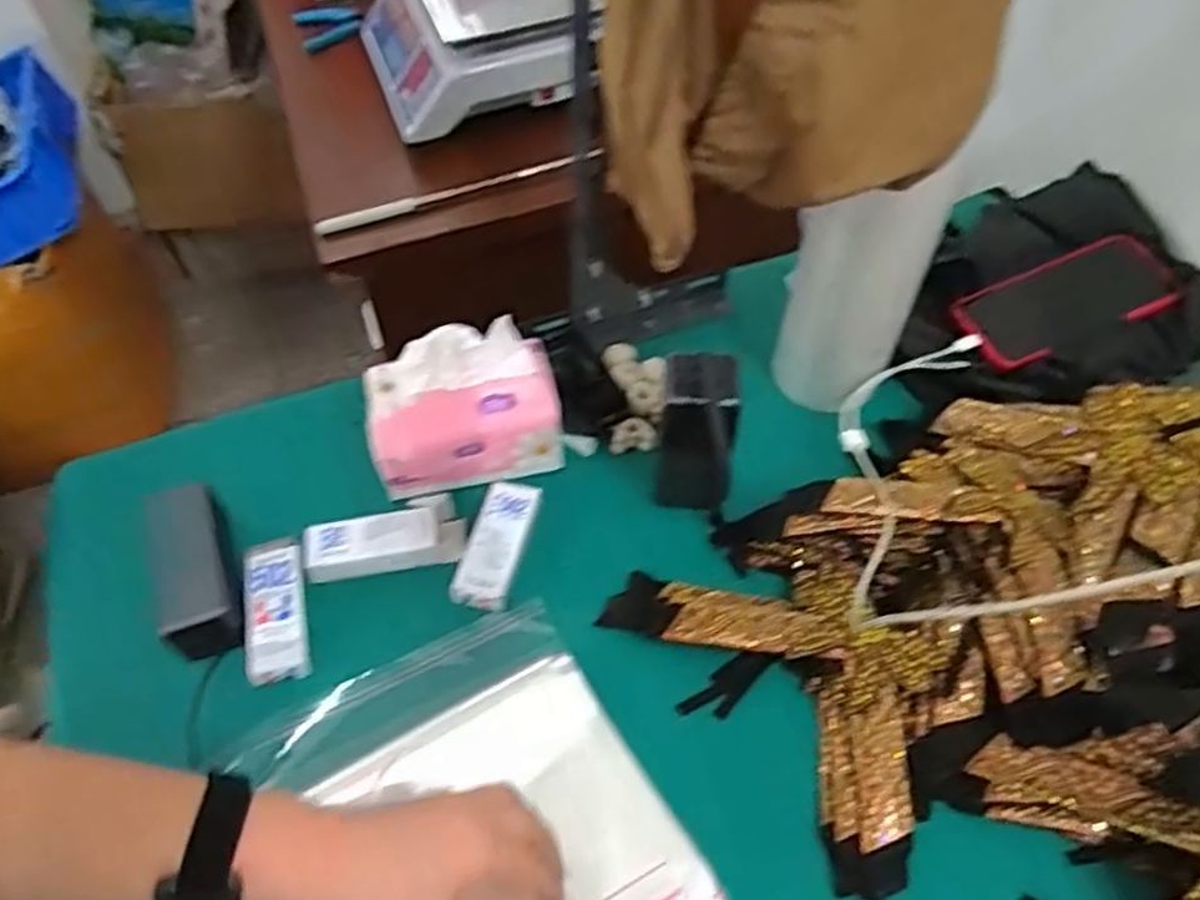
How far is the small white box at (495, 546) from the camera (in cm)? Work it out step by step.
Opposite edges: (517, 483), (471, 608)
Physical span: about 10.4 cm
Apparent span = sqrt((517 - 471)^2 + (608 - 483)^2) = 133 px
Focal length: about 820 px
Distance from the camera = focal length * physical span / apparent span = 820 * 10.4 / 133 = 64.1 cm
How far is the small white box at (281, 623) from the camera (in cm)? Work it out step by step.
Opposite edges: (268, 544), (279, 682)
Physical span: about 10.4 cm
Apparent span = sqrt((279 - 268)^2 + (682 - 544)^2) = 138 px
Distance from the camera = focal length * physical span / apparent span = 820 * 10.4 / 138 = 61.8 cm
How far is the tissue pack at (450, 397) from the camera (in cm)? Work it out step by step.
Opposite edges: (366, 424), (557, 389)
Physical span: about 15.7 cm
Apparent span = sqrt((557 - 366)^2 + (424 - 389)^2) = 194 px
Distance from the camera = focal length * physical span / apparent span = 820 * 15.7 / 194 = 66.4 cm
